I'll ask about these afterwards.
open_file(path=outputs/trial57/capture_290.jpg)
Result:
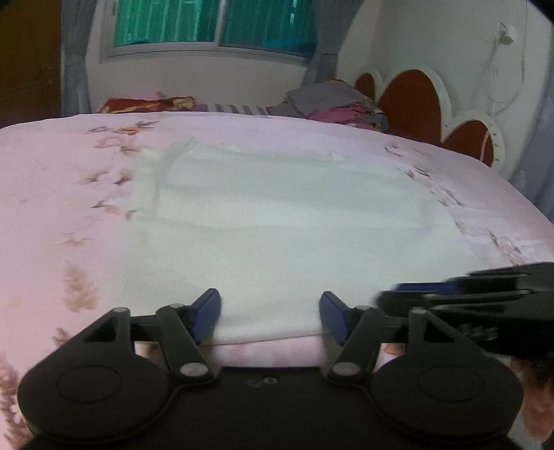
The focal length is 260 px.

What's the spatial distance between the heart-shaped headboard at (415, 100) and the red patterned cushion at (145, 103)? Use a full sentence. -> In the real scene, the heart-shaped headboard at (415, 100) and the red patterned cushion at (145, 103) are separated by 153.0cm, point to point.
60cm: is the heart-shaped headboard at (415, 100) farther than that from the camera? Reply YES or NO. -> YES.
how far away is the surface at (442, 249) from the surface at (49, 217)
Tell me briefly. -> Straight-line distance, the surface at (49, 217) to the surface at (442, 249): 42.1cm.
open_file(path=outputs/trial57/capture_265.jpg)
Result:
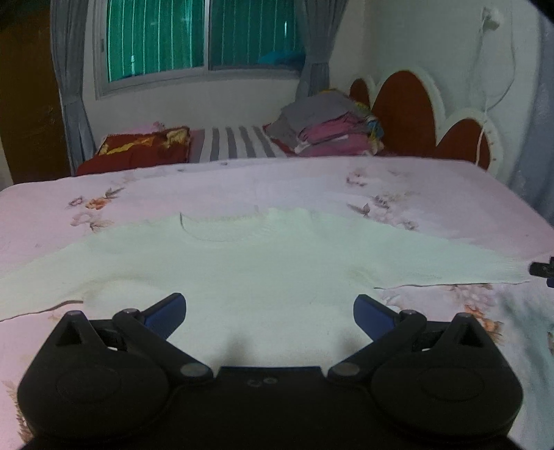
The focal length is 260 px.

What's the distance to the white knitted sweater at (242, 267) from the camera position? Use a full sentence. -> The estimated depth of the white knitted sweater at (242, 267) from the camera is 32.1cm.
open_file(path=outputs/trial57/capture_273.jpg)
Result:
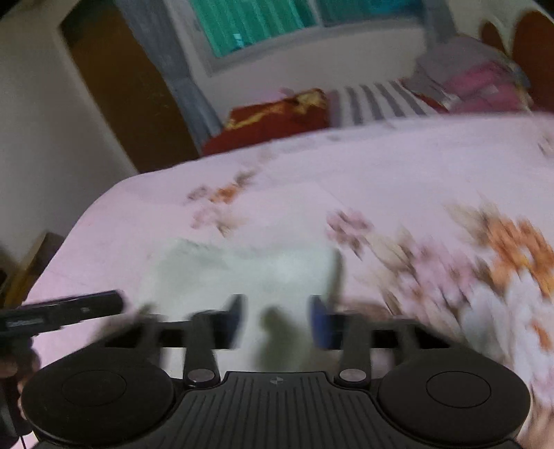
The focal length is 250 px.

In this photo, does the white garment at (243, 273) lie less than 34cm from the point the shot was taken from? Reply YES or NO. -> YES.
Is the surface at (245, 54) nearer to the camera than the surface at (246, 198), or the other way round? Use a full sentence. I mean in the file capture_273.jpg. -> Out of the surface at (246, 198) and the surface at (245, 54), closest to the camera is the surface at (246, 198).
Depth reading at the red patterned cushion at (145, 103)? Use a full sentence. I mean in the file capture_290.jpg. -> From the lens, the red patterned cushion at (145, 103) is about 115.9cm away.
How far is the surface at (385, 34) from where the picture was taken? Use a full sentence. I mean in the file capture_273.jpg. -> Seen from the camera, the surface at (385, 34) lies at a depth of 112.5cm.
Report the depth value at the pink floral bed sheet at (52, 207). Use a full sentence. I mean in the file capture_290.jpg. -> The pink floral bed sheet at (52, 207) sits 19.3cm from the camera.
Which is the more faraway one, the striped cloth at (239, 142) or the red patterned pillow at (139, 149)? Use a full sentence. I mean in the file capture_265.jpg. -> Comparing the red patterned pillow at (139, 149) and the striped cloth at (239, 142), the more distant object is the striped cloth.
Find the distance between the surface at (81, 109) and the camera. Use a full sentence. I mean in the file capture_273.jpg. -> Judging by eye, the surface at (81, 109) is 162.2cm from the camera.
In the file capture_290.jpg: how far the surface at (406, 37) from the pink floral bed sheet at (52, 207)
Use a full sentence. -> The distance from the surface at (406, 37) to the pink floral bed sheet at (52, 207) is 201.7cm.
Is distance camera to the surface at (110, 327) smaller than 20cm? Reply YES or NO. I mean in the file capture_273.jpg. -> NO.
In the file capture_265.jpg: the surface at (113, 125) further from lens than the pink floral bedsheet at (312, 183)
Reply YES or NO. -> YES.
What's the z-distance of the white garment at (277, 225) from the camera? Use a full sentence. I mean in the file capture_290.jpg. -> The depth at the white garment at (277, 225) is 23.1cm.
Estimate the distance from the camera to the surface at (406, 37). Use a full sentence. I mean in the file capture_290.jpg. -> The range from the camera to the surface at (406, 37) is 118.1cm.
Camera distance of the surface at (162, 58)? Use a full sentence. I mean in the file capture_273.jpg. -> The distance between the camera and the surface at (162, 58) comes out to 130.5cm.
